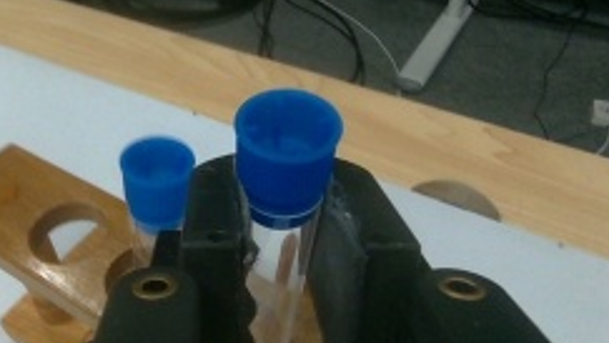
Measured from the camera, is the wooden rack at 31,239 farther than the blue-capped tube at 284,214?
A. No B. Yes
B. Yes
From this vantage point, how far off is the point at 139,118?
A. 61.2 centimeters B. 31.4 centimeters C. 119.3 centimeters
B. 31.4 centimeters
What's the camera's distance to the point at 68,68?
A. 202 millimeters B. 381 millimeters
B. 381 millimeters
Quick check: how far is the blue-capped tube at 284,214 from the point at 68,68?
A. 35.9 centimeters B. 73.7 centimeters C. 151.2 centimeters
A. 35.9 centimeters
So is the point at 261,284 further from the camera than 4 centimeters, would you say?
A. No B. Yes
B. Yes
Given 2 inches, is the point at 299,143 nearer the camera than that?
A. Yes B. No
B. No
